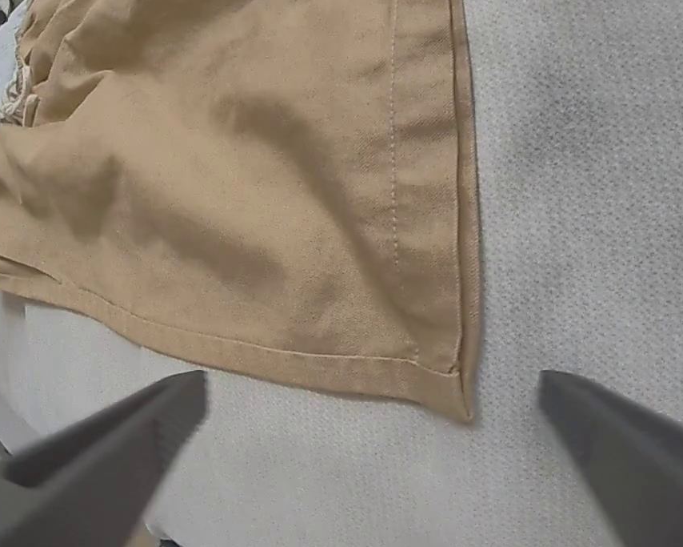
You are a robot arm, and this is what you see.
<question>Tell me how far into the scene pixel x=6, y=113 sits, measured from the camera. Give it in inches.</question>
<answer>13 in or so.</answer>
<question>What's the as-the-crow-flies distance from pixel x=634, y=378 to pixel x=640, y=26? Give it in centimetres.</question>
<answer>About 9 cm apart.</answer>
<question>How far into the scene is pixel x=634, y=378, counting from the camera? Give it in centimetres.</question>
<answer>About 9 cm from the camera.</answer>
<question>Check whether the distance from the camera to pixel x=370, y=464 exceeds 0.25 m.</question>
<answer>nope</answer>
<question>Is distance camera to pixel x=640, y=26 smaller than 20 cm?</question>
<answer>yep</answer>
